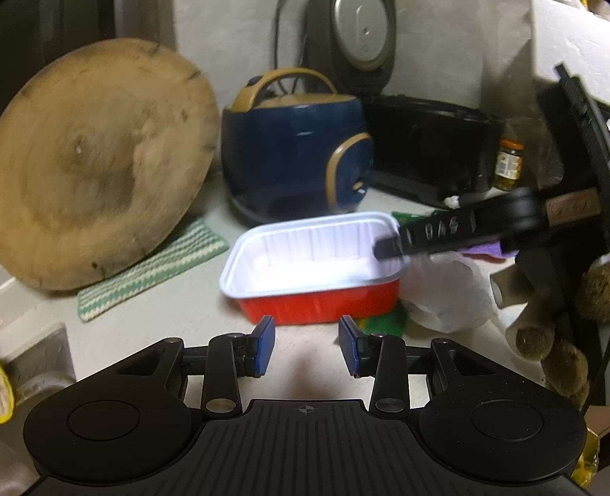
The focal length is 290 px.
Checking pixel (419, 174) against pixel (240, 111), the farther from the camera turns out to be pixel (419, 174).
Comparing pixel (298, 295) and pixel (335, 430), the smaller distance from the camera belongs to pixel (335, 430).
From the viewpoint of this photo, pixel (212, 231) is 41.8 centimeters away.
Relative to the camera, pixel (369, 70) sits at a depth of 54.2 centimeters.
